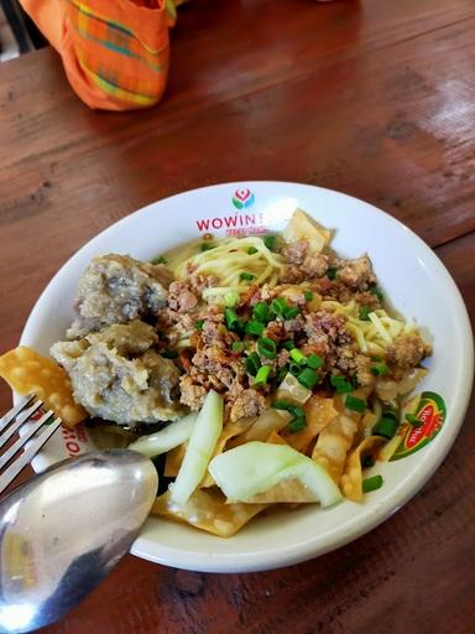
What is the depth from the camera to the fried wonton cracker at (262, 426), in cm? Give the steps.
Edge pixels: (227, 449), (282, 410)
Real span across the view ≈ 3.0 cm
Span in the image = √((282 - 227)² + (449 - 410)²) = 67 px
Focal length ≈ 520 px
Depth = focal length · real span / span in the image = 520 · 3.0 / 67 = 23.3 cm
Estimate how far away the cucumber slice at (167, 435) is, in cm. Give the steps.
Edge pixels: (128, 449), (197, 417)
Real span across the view ≈ 3.4 cm
Span in the image = √((197 - 128)² + (449 - 417)²) = 76 px
Depth = focal length · real span / span in the image = 520 · 3.4 / 76 = 23.3 cm
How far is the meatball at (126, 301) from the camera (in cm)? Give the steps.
Edge pixels: (66, 337), (172, 274)
Real span across the view ≈ 6.3 cm
Span in the image = √((172 - 66)² + (337 - 274)²) = 123 px
Depth = focal length · real span / span in the image = 520 · 6.3 / 123 = 26.6 cm
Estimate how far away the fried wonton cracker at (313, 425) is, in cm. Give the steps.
Edge pixels: (332, 398), (291, 446)
Real span across the view ≈ 2.8 cm
Span in the image = √((332 - 291)² + (446 - 398)²) = 63 px
Depth = focal length · real span / span in the image = 520 · 2.8 / 63 = 23.1 cm
